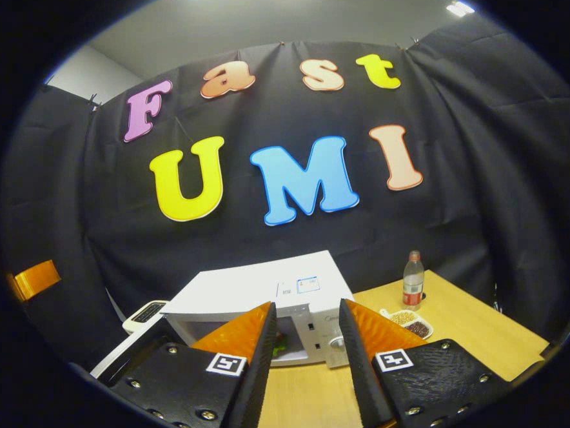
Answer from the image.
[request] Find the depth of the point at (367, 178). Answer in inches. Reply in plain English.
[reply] It's roughly 27.5 inches from the lens.
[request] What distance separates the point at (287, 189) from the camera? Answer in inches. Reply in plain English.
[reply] Estimated at 27.5 inches.
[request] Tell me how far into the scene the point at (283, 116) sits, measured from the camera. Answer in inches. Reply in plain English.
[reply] Maybe 26.9 inches.
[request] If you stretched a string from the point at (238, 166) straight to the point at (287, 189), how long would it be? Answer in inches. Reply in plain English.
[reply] roughly 7.5 inches
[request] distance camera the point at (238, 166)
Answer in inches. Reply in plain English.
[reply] The depth is 27.0 inches.
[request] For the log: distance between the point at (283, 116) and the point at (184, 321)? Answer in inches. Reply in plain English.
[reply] Just about 30.3 inches.
